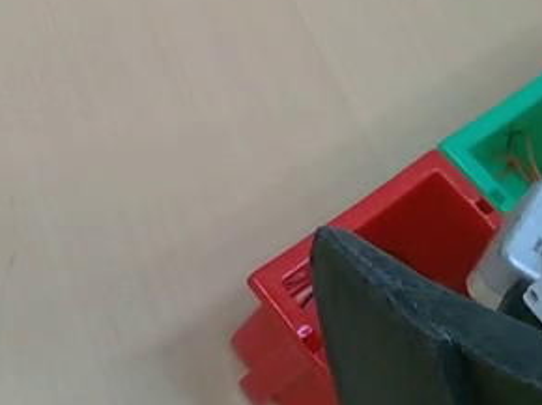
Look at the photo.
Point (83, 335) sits 33.6 cm from the camera.
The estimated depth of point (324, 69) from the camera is 46.1 cm.
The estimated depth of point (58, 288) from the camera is 34.2 cm.
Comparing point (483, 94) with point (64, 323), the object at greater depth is point (483, 94).
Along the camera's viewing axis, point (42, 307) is 33.6 cm out.
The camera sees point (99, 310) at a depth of 34.4 cm.
